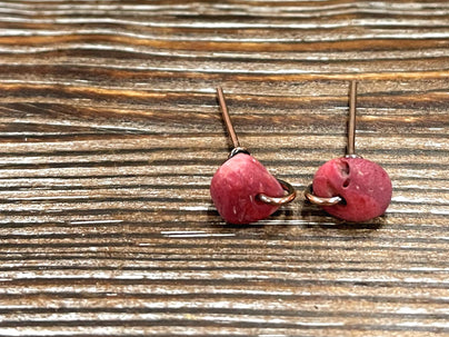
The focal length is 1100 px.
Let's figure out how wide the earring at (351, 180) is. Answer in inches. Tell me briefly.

The earring at (351, 180) is roughly 0.3 in across.

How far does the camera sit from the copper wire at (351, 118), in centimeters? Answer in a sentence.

Seen from the camera, the copper wire at (351, 118) lies at a depth of 13.1 cm.

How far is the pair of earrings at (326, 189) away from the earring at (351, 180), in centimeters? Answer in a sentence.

The segment joining the pair of earrings at (326, 189) and the earring at (351, 180) has a length of 0.4 cm.

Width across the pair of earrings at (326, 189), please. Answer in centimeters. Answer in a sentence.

For the pair of earrings at (326, 189), the width is 2.0 cm.

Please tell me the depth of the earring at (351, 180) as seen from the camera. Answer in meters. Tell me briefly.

The depth of the earring at (351, 180) is 0.121 m.

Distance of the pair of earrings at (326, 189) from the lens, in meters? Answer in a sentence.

The distance between the lens and the pair of earrings at (326, 189) is 0.123 m.

